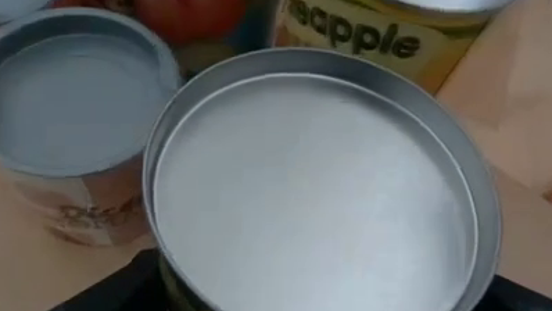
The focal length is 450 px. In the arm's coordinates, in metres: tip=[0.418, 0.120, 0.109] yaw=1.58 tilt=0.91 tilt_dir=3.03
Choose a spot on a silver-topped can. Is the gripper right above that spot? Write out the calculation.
Silver-topped can: at (322, 203)
Where the gripper would land: (309, 278)
Offset right in the image ~ -0.004 m
Offset up in the image ~ 0.003 m
Image right, in the arm's axes = (cos(yaw), sin(yaw)) = (cos(1.58), sin(1.58)) = (-0.009, 1.000)
Image up, in the arm's axes = (-sin(yaw), cos(yaw)) = (-1.000, -0.009)
Move = offset right * image right + offset up * image up = -0.004 * (-0.009, 1.000) + 0.003 * (-1.000, -0.009) = (-0.003, -0.004) m
New position = tip + move = (0.418, 0.120) + (-0.003, -0.004) = (0.415, 0.116) m
Distance to move = sqrt((-0.003)**2 + (-0.004)**2) = 0.005 m
Lined up (within 0.02 m)? 0.005 < 0.02, so yes
